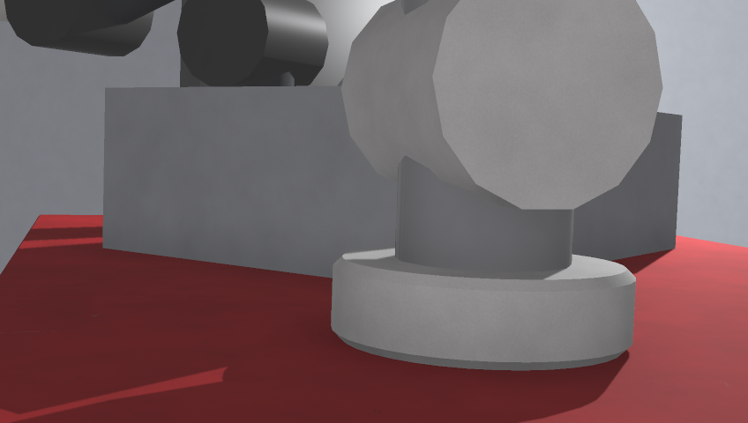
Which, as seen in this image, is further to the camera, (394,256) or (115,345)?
(394,256)

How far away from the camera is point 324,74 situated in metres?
2.567

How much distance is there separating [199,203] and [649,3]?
3221 mm

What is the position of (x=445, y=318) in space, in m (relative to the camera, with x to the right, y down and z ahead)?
(0.027, 0.041, 0.383)

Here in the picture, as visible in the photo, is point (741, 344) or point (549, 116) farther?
point (741, 344)

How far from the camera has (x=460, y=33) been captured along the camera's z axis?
374 mm

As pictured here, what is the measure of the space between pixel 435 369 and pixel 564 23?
0.142m

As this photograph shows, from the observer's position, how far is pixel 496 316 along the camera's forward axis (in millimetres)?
380

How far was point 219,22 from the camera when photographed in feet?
3.077

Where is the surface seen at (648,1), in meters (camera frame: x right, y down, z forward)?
(0.988, -0.757, 3.628)

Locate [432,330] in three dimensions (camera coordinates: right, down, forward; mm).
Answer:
(22, 45, 385)

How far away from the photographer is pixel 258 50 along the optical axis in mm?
920

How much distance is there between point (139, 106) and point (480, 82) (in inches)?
16.14

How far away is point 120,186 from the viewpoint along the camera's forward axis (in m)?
0.745

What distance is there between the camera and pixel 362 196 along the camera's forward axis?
61.7 cm

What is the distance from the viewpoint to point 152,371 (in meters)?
0.364

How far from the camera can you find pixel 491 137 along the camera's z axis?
0.381 meters

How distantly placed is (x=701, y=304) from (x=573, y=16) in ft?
0.817

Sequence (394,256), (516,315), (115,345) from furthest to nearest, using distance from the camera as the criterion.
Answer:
1. (394,256)
2. (115,345)
3. (516,315)

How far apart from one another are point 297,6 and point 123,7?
0.180 meters

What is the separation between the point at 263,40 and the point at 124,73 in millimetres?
2966

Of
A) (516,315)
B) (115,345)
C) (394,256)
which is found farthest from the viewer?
(394,256)
